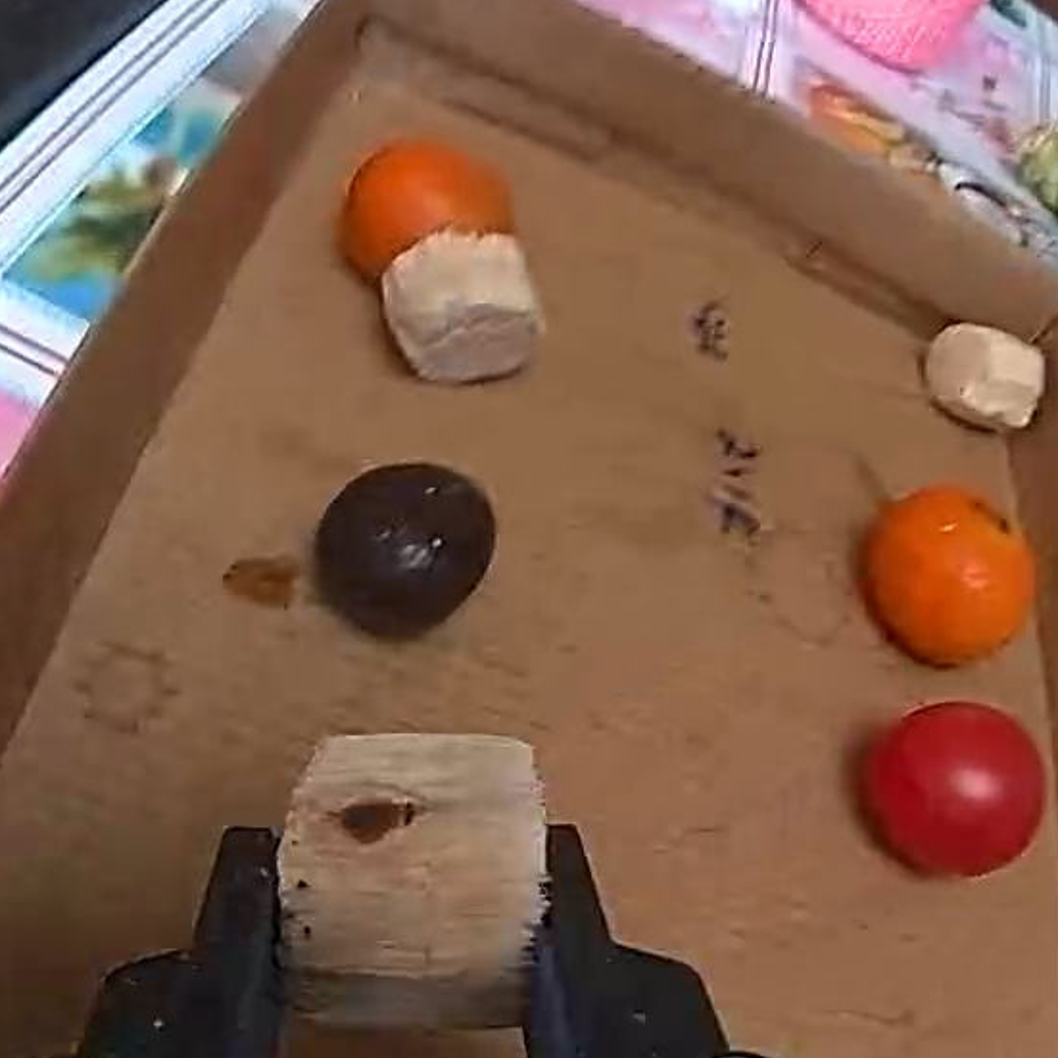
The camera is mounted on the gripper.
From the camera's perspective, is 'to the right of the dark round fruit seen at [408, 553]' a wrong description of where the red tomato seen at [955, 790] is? no
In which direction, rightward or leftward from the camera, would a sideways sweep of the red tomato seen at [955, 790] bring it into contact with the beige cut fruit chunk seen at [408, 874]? leftward
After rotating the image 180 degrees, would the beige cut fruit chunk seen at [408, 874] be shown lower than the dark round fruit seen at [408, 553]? no
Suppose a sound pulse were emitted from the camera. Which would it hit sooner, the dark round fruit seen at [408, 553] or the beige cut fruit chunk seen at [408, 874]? the beige cut fruit chunk
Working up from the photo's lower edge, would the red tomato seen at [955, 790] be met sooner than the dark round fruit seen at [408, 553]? yes
